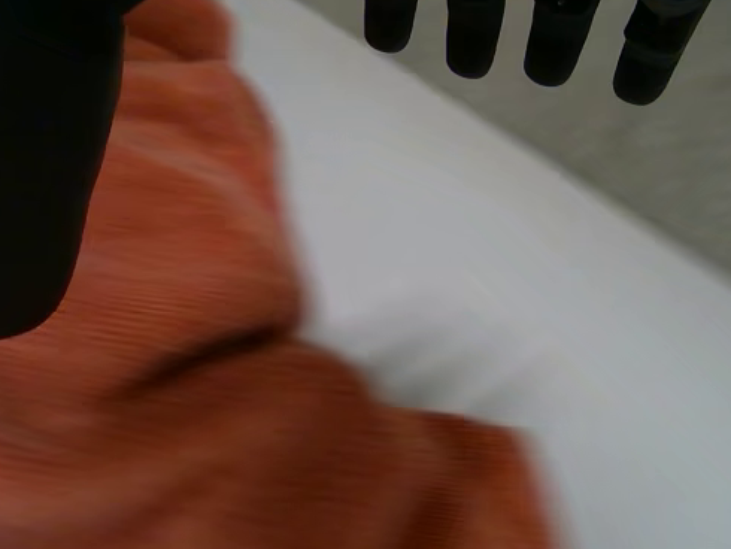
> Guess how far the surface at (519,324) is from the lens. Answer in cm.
39.7
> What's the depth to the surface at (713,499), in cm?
30.8
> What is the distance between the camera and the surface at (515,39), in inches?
25.9
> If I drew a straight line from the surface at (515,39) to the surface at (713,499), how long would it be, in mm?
519
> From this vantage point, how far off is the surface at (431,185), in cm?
53.1
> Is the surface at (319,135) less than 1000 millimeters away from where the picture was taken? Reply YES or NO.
YES
